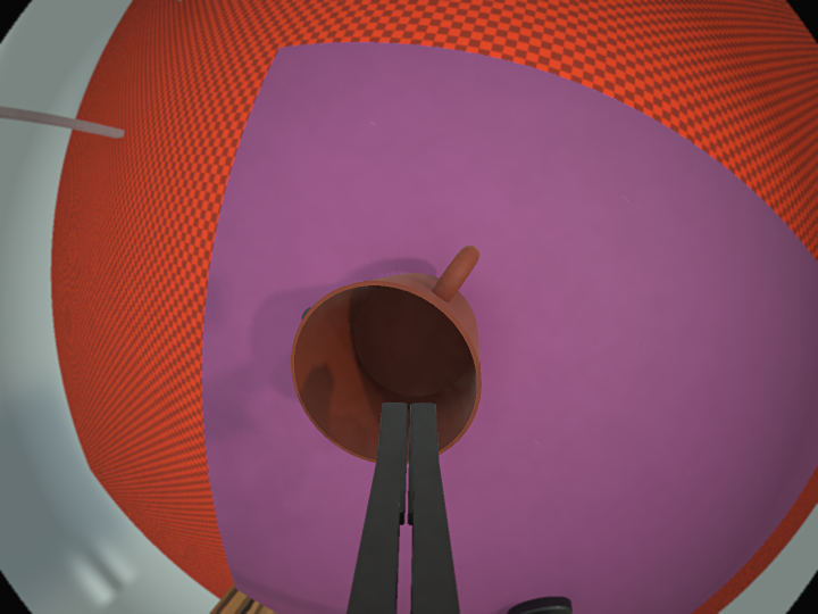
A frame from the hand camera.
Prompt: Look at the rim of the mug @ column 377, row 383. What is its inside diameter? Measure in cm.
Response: 8.5 cm

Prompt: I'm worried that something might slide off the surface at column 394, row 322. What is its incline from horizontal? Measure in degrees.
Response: 0 degrees

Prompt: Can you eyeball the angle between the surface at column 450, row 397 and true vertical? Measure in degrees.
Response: 0 degrees

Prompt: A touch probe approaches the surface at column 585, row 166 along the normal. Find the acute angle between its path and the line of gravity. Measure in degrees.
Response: 0 degrees

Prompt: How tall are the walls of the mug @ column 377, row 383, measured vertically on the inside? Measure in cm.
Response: 7.9 cm

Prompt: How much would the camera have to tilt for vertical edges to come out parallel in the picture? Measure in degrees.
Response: 76 degrees

